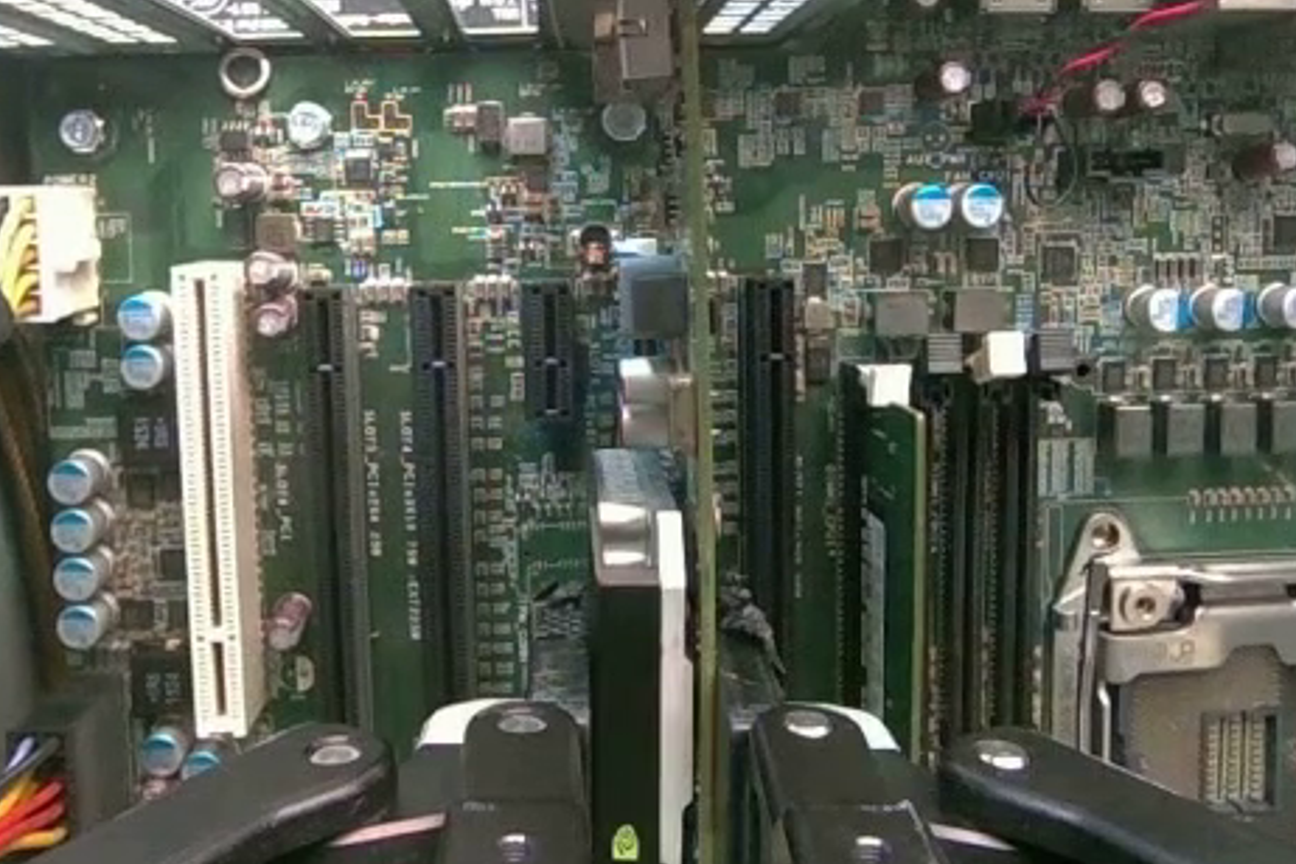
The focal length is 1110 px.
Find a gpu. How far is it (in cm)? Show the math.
Pixel: (643, 660)
Opposite edges: (591, 694), (692, 691)
Size in the image = sqrt((692 - 591)^2 + (694 - 691)^2) = 101 px
Actual size ≈ 1.2 cm
Depth = focal length * actual size / size in the image = 1110 * 1.2 / 101 = 13.2 cm
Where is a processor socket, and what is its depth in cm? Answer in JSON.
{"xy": [1238, 660], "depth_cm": 21.7}
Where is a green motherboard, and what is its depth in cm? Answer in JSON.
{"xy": [450, 169], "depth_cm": 20.7}
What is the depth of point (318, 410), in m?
0.207
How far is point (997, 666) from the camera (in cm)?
21.5
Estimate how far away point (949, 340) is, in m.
0.198
